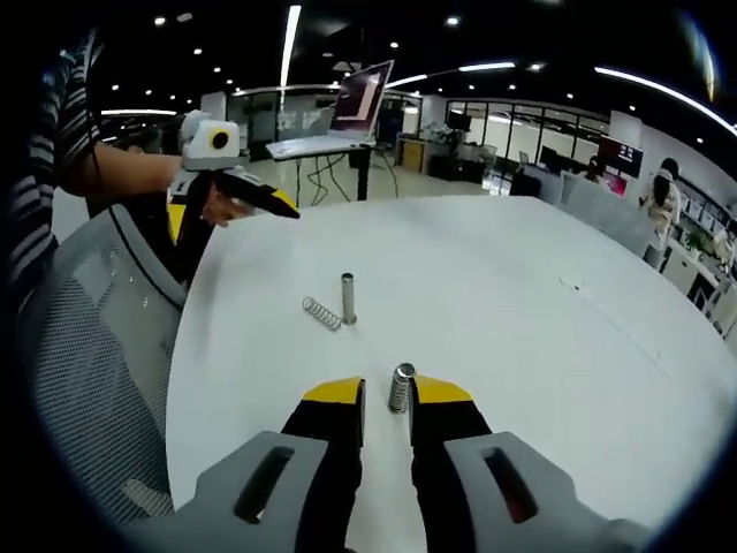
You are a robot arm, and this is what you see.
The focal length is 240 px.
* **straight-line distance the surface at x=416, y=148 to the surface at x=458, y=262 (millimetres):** 5032
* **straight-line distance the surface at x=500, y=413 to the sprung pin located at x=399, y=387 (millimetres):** 100
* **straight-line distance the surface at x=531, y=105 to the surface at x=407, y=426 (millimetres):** 6220
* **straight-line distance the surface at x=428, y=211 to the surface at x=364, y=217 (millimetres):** 169
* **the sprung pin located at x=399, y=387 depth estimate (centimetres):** 15
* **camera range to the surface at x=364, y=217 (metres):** 0.53
